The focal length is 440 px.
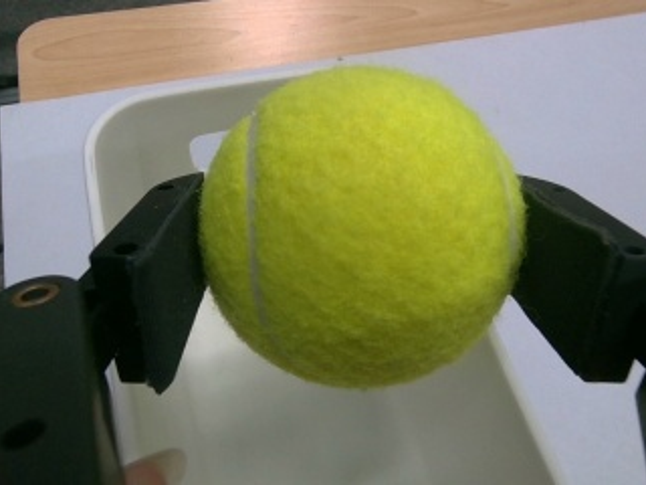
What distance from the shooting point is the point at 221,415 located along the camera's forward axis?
0.630 ft

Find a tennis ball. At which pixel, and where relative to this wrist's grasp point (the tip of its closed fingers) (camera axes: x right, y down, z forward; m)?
(358, 229), offset (0.000, 0.002, -0.033)

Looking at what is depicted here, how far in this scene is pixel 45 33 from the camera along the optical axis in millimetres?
296

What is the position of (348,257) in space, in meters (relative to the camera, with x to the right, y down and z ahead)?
(0.004, 0.003, 0.075)

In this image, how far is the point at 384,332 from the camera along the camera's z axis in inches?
3.11

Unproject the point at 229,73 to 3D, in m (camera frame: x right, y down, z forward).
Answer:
(-0.064, -0.115, 0.299)

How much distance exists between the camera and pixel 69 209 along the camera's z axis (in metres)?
0.224

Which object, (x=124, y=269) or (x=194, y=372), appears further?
(x=194, y=372)

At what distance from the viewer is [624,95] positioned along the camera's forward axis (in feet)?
0.983

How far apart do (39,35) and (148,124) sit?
0.222 metres

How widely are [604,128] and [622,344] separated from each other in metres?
0.261

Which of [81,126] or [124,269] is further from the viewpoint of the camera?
[81,126]

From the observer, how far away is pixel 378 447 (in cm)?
18.8

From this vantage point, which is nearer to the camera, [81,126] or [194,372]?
[194,372]

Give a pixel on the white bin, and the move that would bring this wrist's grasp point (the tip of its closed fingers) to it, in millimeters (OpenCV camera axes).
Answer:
[126, 142], offset (-71, -28, 37)

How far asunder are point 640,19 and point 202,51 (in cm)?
34.1

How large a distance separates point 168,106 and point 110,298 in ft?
0.298

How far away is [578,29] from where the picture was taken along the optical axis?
329 mm

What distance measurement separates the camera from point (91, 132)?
0.132m
